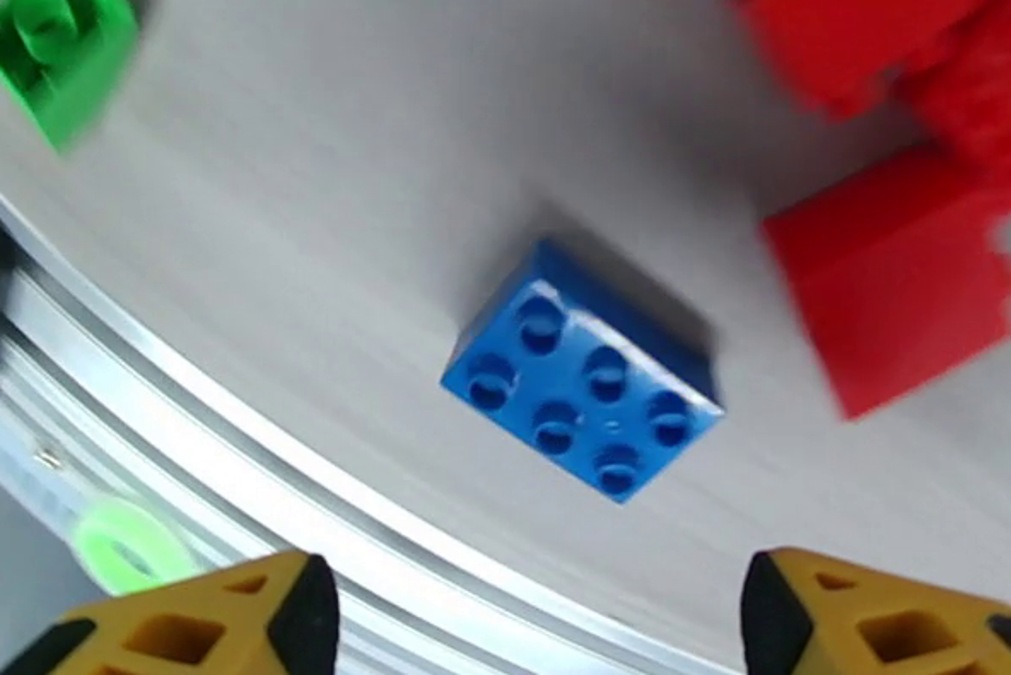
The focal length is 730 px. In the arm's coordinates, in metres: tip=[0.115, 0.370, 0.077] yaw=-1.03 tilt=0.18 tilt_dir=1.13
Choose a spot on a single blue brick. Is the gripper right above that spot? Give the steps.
Single blue brick: pixel (583, 375)
Where the gripper would land: (589, 415)
Offset right in the picture ≈ -0.002 m
Offset up in the picture ≈ 0.009 m
Picture right, in the arm's axes = (cos(yaw), sin(yaw)) = (cos(-1.03), sin(-1.03)) = (0.515, -0.857)
Picture up, in the arm's axes = (-sin(yaw), cos(yaw)) = (0.857, 0.515)
Move = offset right × picture right + offset up × picture up = -0.002 × (0.515, -0.857) + 0.009 × (0.857, 0.515) = (0.007, 0.006) m
Target = tip + move = (0.115, 0.370) + (0.007, 0.006) = (0.122, 0.376) m
Length of the move = √(0.007² + 0.006²) = 0.009 m
Lined up (within 0.02 m)? 0.009 < 0.02, so yes
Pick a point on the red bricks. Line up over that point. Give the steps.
Red bricks: pixel (899, 52)
Where the gripper would land: (589, 415)
Offset right in the picture ≈ 0.048 m
Offset up in the picture ≈ 0.070 m
Picture right, in the arm's axes = (cos(yaw), sin(yaw)) = (cos(-1.03), sin(-1.03)) = (0.515, -0.857)
Picture up, in the arm's axes = (-sin(yaw), cos(yaw)) = (0.857, 0.515)
Move = offset right × picture right + offset up × picture up = 0.048 × (0.515, -0.857) + 0.070 × (0.857, 0.515) = (0.085, -0.005) m
Target = tip + move = (0.115, 0.370) + (0.085, -0.005) = (0.200, 0.365) m
Length of the move = √(0.085² + (-0.005)²) = 0.085 m
Already lined up (within 0.02 m)? 0.085 ≥ 0.02, so no
